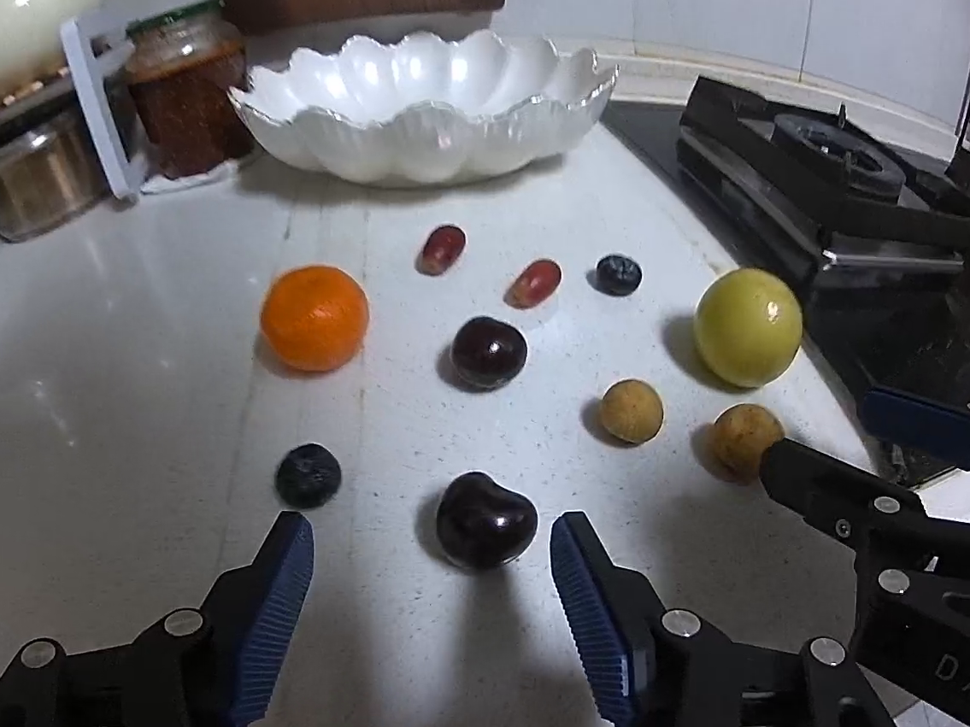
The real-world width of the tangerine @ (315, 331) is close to 4.3 cm.
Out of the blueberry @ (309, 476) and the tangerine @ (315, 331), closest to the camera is the blueberry.
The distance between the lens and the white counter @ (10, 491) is 18.0 cm.
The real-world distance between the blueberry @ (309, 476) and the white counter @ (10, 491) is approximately 15.4 cm.
